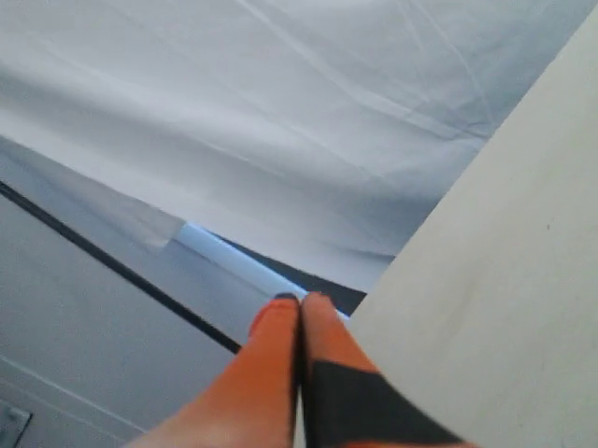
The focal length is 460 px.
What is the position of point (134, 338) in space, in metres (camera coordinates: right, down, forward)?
(-0.365, 0.301, 1.032)

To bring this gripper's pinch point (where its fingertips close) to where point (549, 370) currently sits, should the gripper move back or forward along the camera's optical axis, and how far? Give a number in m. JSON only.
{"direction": "forward", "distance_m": 0.209}

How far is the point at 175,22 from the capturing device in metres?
0.69

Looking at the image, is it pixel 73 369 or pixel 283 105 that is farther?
pixel 73 369

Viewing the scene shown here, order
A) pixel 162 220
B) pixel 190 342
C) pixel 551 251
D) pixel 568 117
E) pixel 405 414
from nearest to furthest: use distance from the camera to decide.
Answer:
pixel 405 414
pixel 551 251
pixel 568 117
pixel 162 220
pixel 190 342

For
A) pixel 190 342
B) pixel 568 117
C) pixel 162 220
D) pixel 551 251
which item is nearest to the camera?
pixel 551 251

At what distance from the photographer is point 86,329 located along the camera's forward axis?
1.03 meters

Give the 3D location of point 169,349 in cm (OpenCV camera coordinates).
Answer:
(-28.8, 32.9, 103.9)

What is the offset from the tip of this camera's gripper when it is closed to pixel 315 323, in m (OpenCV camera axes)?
(0.002, -0.006, -0.022)

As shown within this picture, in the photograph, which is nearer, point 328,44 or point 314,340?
point 314,340

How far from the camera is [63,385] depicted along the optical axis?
108.1 cm

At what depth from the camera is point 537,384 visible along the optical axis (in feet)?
1.09

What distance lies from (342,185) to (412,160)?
0.397ft

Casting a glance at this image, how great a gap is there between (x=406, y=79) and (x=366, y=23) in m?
0.10

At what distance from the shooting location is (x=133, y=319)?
1.01 m

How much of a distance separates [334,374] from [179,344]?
1.03m

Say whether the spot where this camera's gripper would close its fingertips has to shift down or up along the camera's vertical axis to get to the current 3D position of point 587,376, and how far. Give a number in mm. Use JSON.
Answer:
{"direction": "down", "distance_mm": 80}

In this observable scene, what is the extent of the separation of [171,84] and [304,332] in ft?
2.27

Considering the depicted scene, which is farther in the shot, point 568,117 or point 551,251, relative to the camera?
point 568,117

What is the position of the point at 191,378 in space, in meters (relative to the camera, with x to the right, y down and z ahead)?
(-0.247, 0.407, 1.073)

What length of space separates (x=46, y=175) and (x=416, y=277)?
66.7 cm

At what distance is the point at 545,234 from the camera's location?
412 millimetres

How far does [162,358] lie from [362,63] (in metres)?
0.78

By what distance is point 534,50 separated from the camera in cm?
69.9

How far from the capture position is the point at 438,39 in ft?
2.29

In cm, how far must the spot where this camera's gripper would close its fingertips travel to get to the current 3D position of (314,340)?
2.9

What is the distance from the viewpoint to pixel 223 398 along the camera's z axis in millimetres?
71
